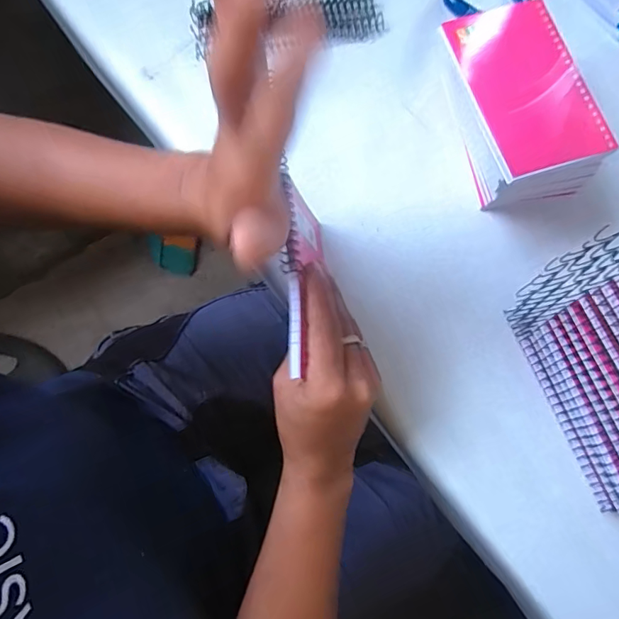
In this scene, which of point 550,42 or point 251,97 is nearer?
point 251,97

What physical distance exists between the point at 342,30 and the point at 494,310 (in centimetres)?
27.9

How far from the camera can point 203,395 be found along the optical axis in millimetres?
442

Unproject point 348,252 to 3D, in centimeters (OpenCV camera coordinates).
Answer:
(3.0, -4.4, 35.3)

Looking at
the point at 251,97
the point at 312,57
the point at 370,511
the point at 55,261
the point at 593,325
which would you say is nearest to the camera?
the point at 251,97

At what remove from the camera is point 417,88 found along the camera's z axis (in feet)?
1.28

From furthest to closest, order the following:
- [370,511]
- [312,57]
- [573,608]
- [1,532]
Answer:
[370,511] > [312,57] > [573,608] > [1,532]

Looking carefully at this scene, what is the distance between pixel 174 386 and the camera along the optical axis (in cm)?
43.7

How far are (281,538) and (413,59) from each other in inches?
15.44

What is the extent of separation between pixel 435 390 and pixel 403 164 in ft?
0.61

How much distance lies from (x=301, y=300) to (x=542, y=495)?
215 mm

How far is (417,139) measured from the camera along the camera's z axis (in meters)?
0.38

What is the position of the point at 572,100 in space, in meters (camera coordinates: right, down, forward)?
(0.181, -0.144, 0.309)

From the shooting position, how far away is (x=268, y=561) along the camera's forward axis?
291 millimetres

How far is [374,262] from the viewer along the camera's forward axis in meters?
0.35

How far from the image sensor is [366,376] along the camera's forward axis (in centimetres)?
26.9

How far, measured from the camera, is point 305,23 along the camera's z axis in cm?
40.4

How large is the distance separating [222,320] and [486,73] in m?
0.33

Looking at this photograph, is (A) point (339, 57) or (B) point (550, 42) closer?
(B) point (550, 42)

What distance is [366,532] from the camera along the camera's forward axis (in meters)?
0.48

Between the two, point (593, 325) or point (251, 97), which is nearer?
point (251, 97)

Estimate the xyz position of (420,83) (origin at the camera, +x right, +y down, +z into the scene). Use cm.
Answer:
(9.5, -19.3, 38.9)
